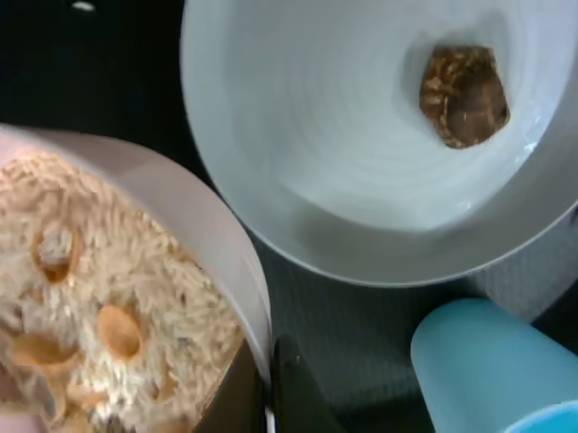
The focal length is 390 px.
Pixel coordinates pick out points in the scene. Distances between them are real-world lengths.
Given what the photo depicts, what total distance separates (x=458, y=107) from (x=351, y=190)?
0.06m

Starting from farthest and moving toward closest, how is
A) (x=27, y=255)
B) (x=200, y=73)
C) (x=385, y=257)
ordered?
(x=385, y=257)
(x=200, y=73)
(x=27, y=255)

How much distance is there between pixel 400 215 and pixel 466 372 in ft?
0.24

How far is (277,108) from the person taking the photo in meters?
0.17

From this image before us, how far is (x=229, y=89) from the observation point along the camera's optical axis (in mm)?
160

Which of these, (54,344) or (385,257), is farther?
(385,257)

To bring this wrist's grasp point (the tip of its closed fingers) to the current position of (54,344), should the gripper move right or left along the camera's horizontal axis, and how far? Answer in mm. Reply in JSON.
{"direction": "left", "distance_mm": 74}

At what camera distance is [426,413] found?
0.23 metres

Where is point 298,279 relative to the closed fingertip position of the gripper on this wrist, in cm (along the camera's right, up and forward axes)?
(0.9, 0.2, 10.6)

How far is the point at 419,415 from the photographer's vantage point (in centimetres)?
23.3

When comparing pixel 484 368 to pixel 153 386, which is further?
pixel 484 368

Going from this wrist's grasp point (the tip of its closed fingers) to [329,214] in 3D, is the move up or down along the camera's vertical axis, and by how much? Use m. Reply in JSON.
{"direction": "up", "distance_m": 0.035}

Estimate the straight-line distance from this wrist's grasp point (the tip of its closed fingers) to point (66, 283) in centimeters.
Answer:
7.6

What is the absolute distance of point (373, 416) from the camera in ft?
0.76

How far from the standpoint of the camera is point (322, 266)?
18.0cm

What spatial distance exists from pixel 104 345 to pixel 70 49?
12.0 centimetres

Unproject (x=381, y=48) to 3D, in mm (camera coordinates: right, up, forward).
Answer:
(38, 70, 165)

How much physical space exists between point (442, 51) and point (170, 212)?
5.32 inches

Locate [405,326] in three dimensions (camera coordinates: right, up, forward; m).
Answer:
(0.063, -0.060, 0.214)

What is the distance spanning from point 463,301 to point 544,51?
0.402 feet

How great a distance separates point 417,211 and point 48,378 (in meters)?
0.17

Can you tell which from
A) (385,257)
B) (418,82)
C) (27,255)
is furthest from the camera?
(385,257)

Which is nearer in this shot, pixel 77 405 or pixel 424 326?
pixel 77 405

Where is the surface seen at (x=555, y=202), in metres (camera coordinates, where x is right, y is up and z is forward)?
(0.120, 0.006, 0.179)

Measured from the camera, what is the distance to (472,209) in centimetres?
19.2

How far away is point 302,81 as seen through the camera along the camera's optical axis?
0.17 metres

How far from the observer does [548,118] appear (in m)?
0.18
